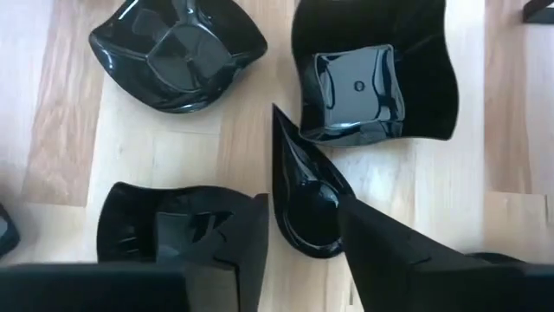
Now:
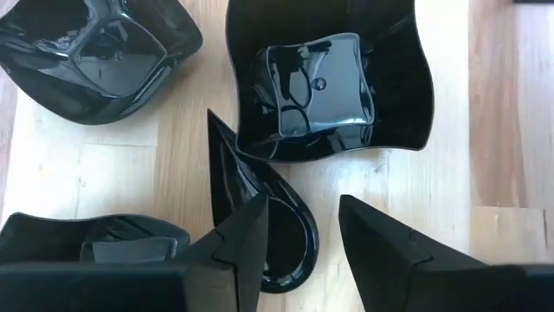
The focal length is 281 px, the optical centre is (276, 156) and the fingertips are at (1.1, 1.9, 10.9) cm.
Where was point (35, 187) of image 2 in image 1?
[117, 164]
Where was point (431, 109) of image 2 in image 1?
[456, 106]
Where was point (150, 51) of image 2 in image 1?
[217, 55]
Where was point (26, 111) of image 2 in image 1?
[109, 102]
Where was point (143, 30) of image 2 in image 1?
[213, 37]
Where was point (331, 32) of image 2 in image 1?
[371, 43]
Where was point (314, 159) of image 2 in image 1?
[356, 145]
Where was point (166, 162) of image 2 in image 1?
[228, 148]
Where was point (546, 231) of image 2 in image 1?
[547, 215]
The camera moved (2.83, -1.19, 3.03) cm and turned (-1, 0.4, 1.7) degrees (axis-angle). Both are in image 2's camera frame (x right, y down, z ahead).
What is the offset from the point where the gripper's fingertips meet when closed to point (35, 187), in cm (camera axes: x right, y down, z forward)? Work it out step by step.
Match in image 1: (117, 164)
Lens distortion: small
Without the rotation = (117, 164) rotated by (1, -0.4, -1.7) degrees = (115, 164)
Shift in x = 115 - 35 = 80 px
Pixels from centre = 115 - 276 = -161 px
Depth = (focal length · move right - pixels from centre · move ahead) / shift = (281 · 2.83 - (-161) · 3.03) / 80 = (795.23 - (-487.83)) / 80 = 1283.06 / 80 = 16.0 cm
Right of the camera ≈ -13.9 cm
Down from the camera ≈ 1.8 cm
Offset = (right, down, depth) - fingertips = (-13.9, 1.8, 16.0) - (1.1, 1.9, 10.9) = (-15.0, -0.1, 5.1) cm
Between the fingers? no
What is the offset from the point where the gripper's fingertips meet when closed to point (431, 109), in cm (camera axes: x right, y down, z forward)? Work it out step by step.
Match in image 1: (456, 106)
Lens distortion: small
Without the rotation = (456, 106) rotated by (1, -0.4, -1.7) degrees = (452, 96)
Shift in x = 452 - 431 = 21 px
Pixels from centre = 452 - 276 = 176 px
Depth = (focal length · move right - pixels from centre · move ahead) / shift = (281 · 2.83 - 176 · 3.03) / 21 = (795.23 - 533.28) / 21 = 261.95 / 21 = 12.5 cm
Right of the camera = (x - centre x) · depth / focal length = (431 - 276) · 12.5 / 281 = 6.9 cm
Down from the camera = (y - centre y) · depth / focal length = (109 - 156) · 12.5 / 281 = -2.1 cm
Offset = (right, down, depth) - fingertips = (6.9, -2.1, 12.5) - (1.1, 1.9, 10.9) = (5.8, -4.0, 1.6) cm
Between the fingers? no
